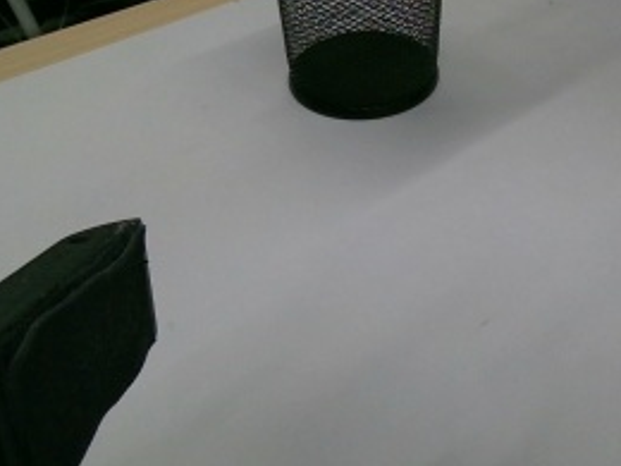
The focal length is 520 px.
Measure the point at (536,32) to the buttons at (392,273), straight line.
I can't see the buttons here.

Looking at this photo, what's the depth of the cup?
23.4 cm from the camera.

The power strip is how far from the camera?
I don't see any power strip in this image.

